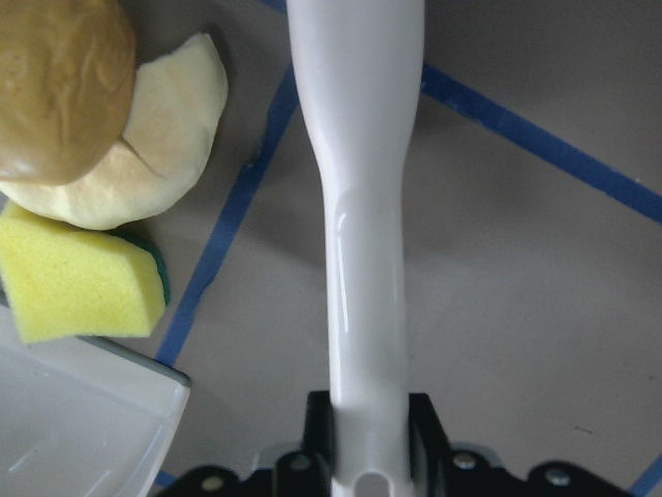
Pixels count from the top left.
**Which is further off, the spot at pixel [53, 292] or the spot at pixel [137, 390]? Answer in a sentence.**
Of the pair the spot at pixel [53, 292] and the spot at pixel [137, 390], the one farther out is the spot at pixel [137, 390].

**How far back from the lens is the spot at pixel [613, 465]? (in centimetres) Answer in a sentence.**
The picture puts the spot at pixel [613, 465] at a depth of 23.3 centimetres.

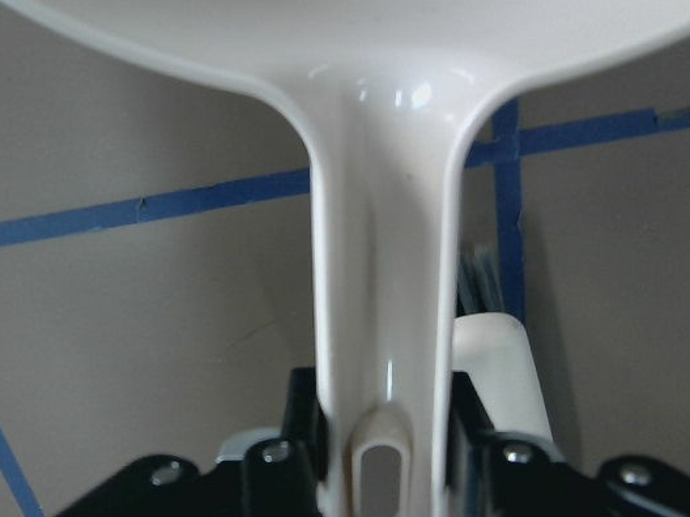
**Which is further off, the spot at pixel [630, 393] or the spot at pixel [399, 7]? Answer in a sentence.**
Of the pair the spot at pixel [630, 393] and the spot at pixel [399, 7], the one farther out is the spot at pixel [630, 393].

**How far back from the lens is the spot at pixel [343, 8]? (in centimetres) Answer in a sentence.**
The picture puts the spot at pixel [343, 8] at a depth of 15.7 centimetres.

